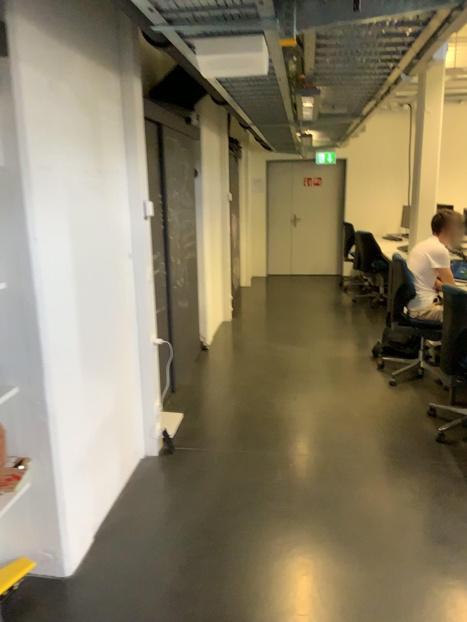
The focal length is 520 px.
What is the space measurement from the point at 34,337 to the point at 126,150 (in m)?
1.25

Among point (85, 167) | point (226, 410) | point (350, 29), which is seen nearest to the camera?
point (350, 29)

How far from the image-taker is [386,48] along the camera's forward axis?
2.23 metres

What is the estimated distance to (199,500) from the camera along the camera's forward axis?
8.82 feet

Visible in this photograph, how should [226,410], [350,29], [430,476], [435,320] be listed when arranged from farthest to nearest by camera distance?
[435,320] > [226,410] > [430,476] > [350,29]

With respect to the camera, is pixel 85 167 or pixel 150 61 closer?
pixel 85 167

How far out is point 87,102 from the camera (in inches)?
89.6

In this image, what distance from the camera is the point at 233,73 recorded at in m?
2.22

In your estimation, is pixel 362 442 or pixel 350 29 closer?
pixel 350 29

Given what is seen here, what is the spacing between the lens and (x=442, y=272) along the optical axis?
4008 mm

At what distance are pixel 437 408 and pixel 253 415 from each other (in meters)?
1.26

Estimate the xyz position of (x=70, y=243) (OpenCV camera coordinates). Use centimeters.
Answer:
(-67, -25, 213)

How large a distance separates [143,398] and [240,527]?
90 cm

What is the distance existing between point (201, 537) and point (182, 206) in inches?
98.5

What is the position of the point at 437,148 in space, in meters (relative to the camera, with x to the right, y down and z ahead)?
(1.79, -1.36, 4.53)

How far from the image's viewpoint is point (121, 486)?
2781mm

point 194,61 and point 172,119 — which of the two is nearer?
point 194,61

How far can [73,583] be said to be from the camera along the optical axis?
84.4 inches

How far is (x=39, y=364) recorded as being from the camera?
1.98 m

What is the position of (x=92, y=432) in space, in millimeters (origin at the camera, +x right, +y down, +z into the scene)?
(-645, 592, 2391)

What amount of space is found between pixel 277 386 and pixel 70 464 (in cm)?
230

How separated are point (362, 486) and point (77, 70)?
2445 millimetres

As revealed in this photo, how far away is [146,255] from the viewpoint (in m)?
2.93
